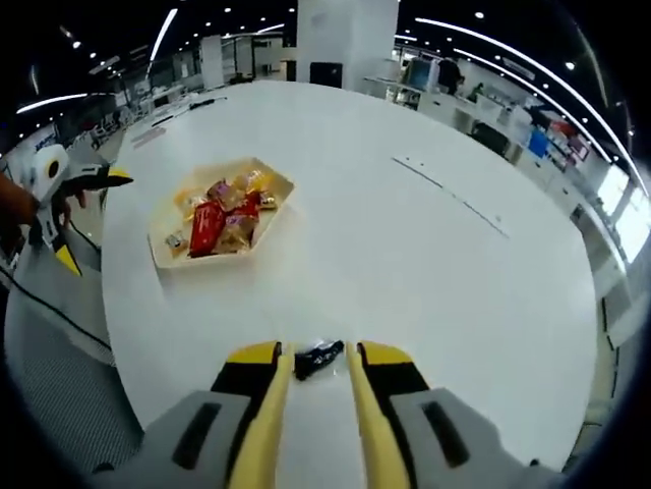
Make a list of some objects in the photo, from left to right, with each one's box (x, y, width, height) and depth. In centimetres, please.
beige plastic tray: [149, 158, 146, 111], 25.6 cm
yellow wrapped candy: [174, 187, 34, 34], 26.7 cm
red snack packet: [189, 201, 37, 57], 22.0 cm
red snack packet: [232, 192, 28, 28], 26.3 cm
yellow wrapped candy: [232, 169, 40, 25], 27.0 cm

